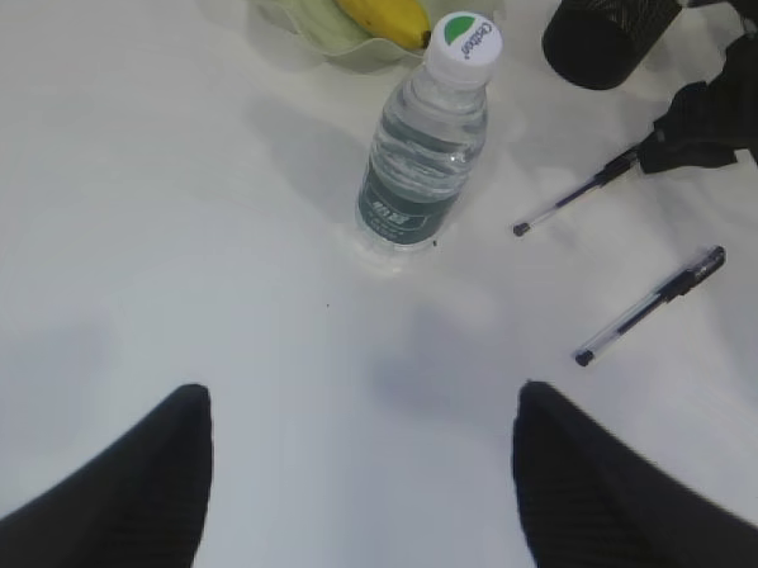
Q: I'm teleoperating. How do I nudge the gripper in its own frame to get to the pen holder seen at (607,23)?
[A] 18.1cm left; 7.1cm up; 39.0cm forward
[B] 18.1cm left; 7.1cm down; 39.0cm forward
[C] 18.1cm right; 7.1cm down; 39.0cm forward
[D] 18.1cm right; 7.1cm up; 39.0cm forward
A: [D]
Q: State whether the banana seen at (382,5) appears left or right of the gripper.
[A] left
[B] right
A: [B]
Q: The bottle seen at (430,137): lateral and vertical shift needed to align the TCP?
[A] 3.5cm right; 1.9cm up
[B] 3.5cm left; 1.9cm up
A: [A]
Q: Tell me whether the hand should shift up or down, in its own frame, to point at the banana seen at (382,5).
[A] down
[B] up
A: [B]
